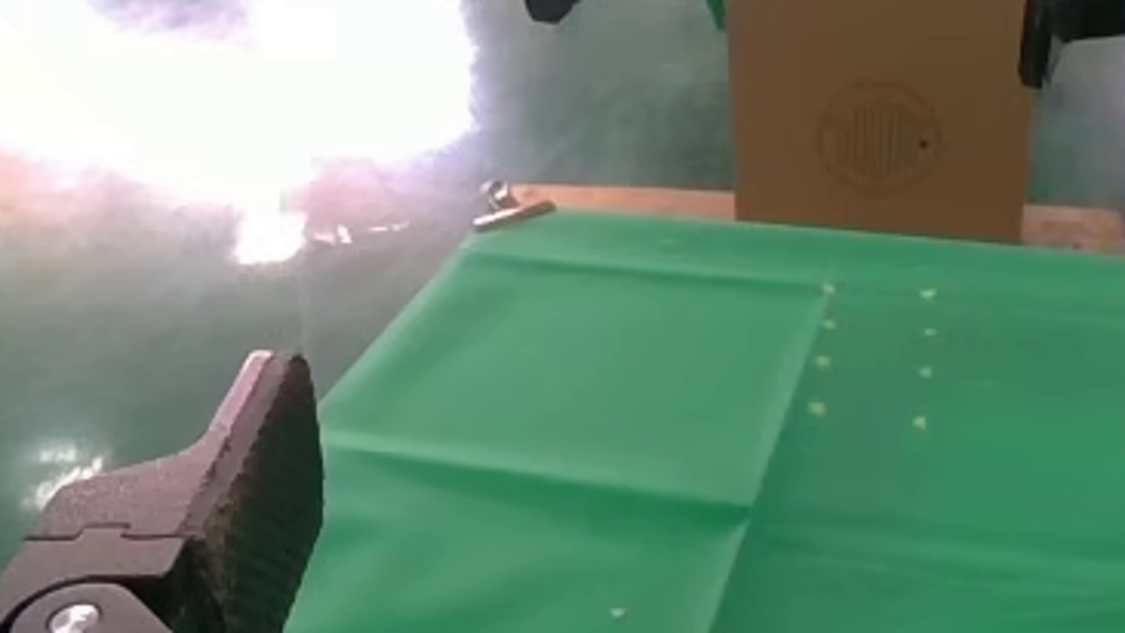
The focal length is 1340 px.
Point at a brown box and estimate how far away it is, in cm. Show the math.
Pixel: (877, 4)
Opposite edges: (731, 63), (1026, 86)
Apparent size = √((1026 − 731)² + (86 − 63)²) = 296 px
Physical size ≈ 35.2 cm
Distance = focal length × physical size ÷ apparent size = 1340 × 35.2 ÷ 296 = 159.4 cm
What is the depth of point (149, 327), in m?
2.244
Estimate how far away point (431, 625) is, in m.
0.750
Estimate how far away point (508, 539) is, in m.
0.808
